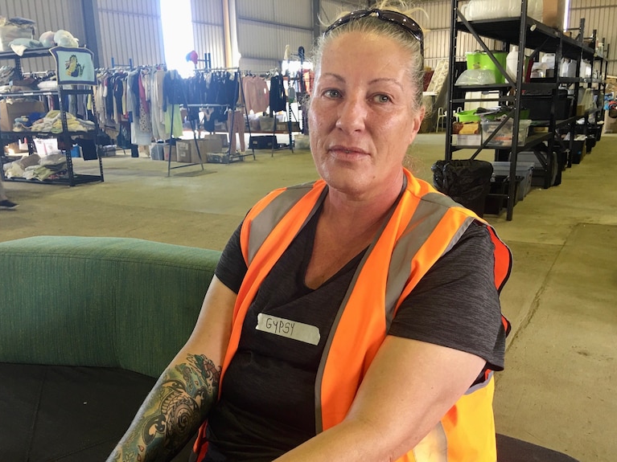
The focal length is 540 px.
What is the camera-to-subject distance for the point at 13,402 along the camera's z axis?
4.86 ft

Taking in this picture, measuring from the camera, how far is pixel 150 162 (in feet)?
31.3

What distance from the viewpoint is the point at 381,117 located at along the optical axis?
1.00 m

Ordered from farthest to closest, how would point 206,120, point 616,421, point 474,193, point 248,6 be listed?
1. point 248,6
2. point 206,120
3. point 474,193
4. point 616,421

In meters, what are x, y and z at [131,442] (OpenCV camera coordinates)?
(-0.35, 0.41, 1.04)

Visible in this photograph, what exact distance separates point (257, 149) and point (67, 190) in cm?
517

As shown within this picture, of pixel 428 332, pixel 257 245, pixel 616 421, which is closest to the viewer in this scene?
pixel 428 332

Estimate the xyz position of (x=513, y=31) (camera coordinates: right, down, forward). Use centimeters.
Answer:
(193, -188, 507)

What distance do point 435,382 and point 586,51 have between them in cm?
755

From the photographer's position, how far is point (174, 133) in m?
8.06

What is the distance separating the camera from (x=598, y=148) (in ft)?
34.1

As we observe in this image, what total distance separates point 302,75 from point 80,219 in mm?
6792

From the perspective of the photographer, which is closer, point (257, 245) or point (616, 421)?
point (257, 245)

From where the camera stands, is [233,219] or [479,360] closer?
[479,360]

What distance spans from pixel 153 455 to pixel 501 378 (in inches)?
61.1

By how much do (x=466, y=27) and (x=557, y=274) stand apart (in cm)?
253

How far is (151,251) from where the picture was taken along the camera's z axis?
62.5 inches

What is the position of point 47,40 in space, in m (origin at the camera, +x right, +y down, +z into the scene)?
(-3.48, -2.54, 7.07)

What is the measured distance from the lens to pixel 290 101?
10.5 m

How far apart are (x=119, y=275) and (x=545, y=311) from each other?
7.10 ft

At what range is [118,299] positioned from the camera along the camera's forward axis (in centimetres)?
159

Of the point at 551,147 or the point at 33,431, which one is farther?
the point at 551,147

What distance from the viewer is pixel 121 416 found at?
1.43 metres
